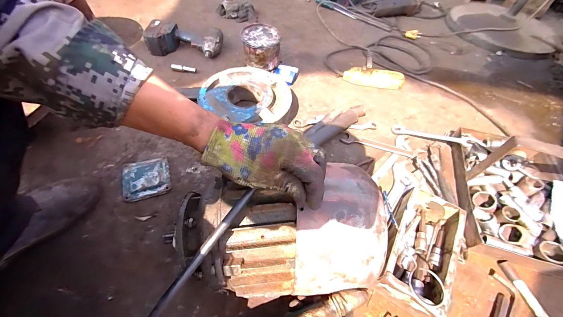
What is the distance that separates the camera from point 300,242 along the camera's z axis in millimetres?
312

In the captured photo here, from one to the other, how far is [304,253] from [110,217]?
1.395 ft

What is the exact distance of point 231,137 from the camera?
0.894 ft

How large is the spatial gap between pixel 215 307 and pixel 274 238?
0.21m

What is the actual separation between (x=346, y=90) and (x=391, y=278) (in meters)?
0.57

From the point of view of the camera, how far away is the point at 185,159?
1.962ft

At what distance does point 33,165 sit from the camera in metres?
0.56

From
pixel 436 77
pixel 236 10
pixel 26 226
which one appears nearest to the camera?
pixel 26 226

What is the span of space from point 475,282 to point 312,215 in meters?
0.40

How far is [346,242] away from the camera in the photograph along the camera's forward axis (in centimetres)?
31.3

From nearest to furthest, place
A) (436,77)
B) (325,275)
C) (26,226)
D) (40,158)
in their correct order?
(325,275), (26,226), (40,158), (436,77)

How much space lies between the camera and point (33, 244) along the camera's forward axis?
1.496ft

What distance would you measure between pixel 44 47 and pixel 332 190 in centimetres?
34.6

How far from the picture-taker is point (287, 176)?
0.29 meters

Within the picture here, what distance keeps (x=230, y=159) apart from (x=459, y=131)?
24.43 inches

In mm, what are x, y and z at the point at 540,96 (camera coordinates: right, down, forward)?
(827, -199, 795)

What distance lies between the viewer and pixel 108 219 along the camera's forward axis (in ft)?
1.65

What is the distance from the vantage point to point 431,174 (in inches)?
22.92

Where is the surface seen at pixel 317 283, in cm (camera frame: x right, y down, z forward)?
(4.7, 16.5, 32.9)

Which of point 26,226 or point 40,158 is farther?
point 40,158

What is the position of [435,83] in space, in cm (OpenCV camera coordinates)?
(50.5, -24.4, 81.3)

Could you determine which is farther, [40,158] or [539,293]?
[40,158]

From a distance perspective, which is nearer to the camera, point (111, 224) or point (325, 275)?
point (325, 275)
